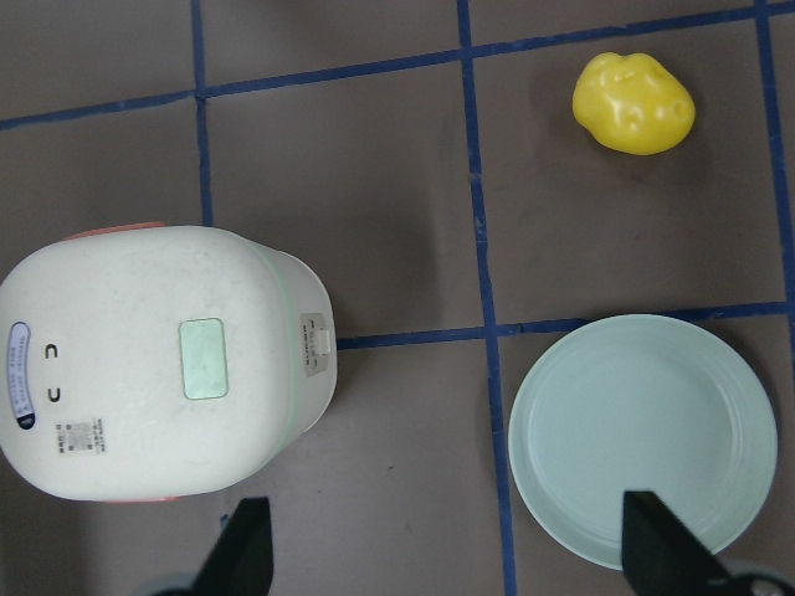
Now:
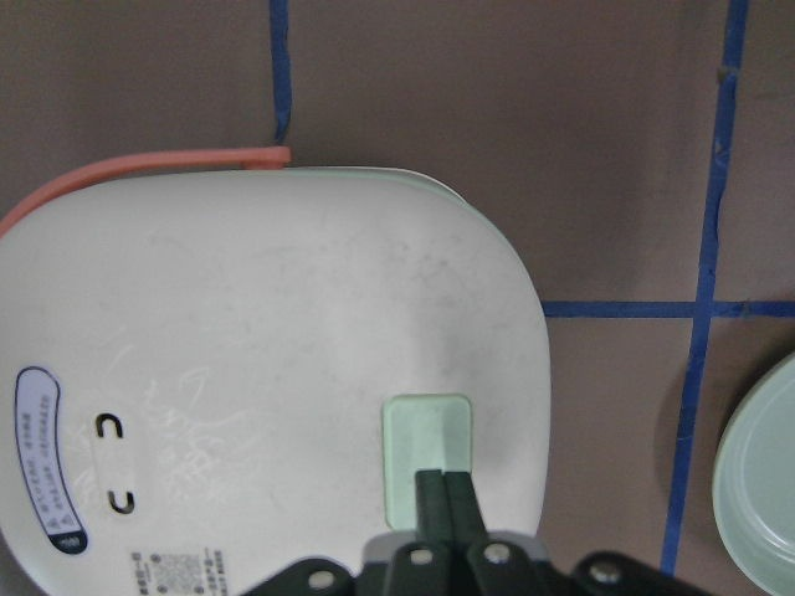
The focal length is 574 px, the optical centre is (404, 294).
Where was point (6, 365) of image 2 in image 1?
[7, 322]
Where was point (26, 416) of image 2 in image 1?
[13, 349]
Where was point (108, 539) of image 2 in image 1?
[46, 417]
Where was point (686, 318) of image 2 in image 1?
[480, 339]
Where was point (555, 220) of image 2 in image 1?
[381, 279]
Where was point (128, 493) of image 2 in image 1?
[58, 389]
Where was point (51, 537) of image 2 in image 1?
[18, 419]
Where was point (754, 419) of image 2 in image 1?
[537, 407]
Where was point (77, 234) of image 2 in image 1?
[45, 257]
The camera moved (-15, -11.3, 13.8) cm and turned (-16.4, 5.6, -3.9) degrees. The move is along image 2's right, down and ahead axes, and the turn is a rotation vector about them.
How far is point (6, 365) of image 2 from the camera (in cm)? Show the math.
Same point in image 1: (7, 322)
Lens distortion: small
Without the rotation = (7, 322) rotated by (16.4, -5.6, 3.9) degrees = (-94, 118)
Disparity in y = 118 - 365 = -247 px
Pixels from centre = 118 - 294 = -176 px
Depth = (focal length * move down - pixels from centre * move ahead) / disparity = (574 * (-11.3) - (-176) * 13.8) / (-247) = (-6486.2 - (-2428.8)) / (-247) = -4057.4 / (-247) = 16.4 cm
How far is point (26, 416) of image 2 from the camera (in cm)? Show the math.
Same point in image 1: (13, 349)
Lens distortion: small
Without the rotation = (13, 349) rotated by (16.4, -5.6, 3.9) degrees = (-83, 149)
Disparity in y = 149 - 416 = -267 px
Pixels from centre = 149 - 294 = -145 px
Depth = (focal length * move down - pixels from centre * move ahead) / disparity = (574 * (-11.3) - (-145) * 13.8) / (-267) = (-6486.2 - (-2001)) / (-267) = -4485.2 / (-267) = 16.8 cm
